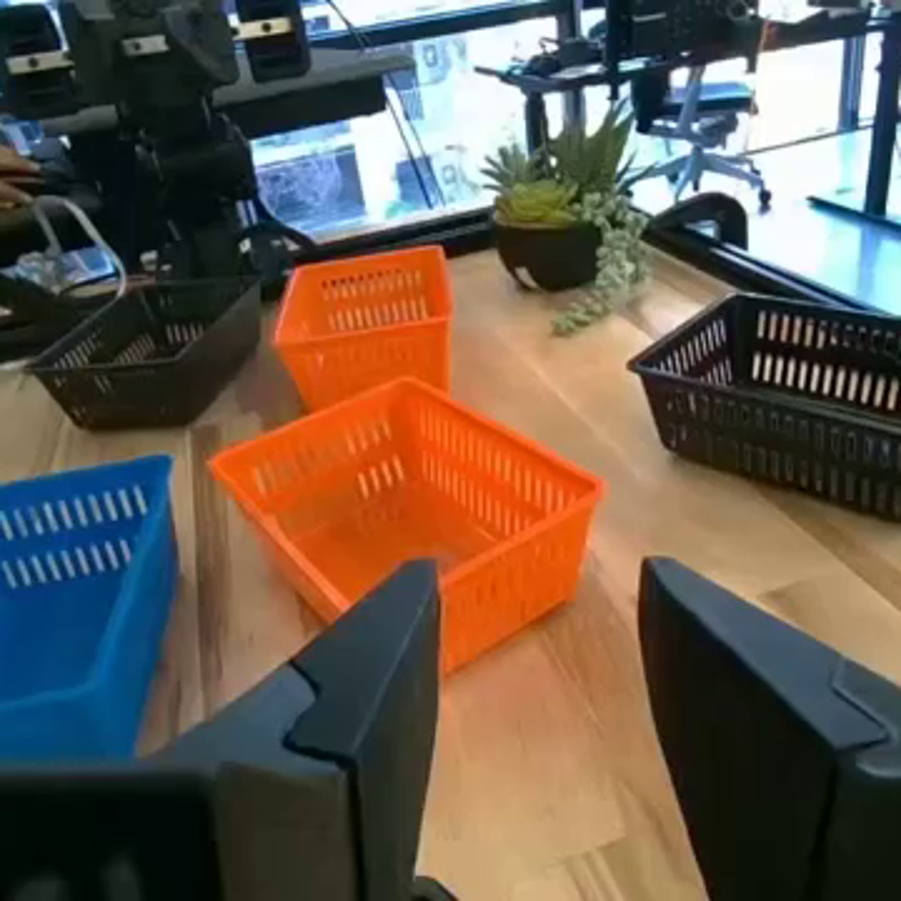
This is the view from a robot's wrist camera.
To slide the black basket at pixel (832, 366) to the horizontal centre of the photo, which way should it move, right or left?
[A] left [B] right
A
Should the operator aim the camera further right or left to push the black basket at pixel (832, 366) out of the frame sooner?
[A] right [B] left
B
